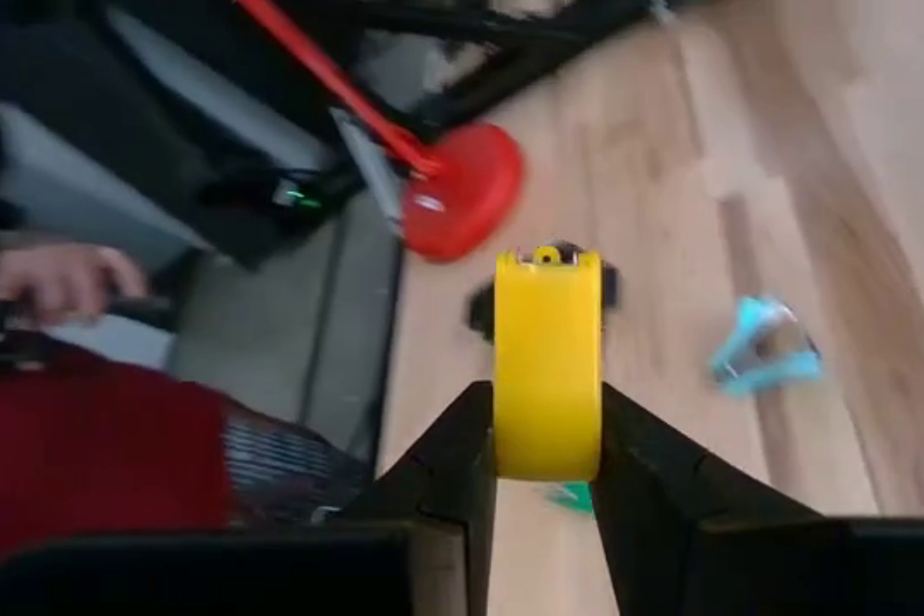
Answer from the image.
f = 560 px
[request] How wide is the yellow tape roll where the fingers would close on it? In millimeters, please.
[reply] Roughly 17 millimetres.
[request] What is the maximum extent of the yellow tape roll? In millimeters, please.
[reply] 39 millimetres.
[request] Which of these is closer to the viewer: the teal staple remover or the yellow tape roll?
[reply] The yellow tape roll is closer.
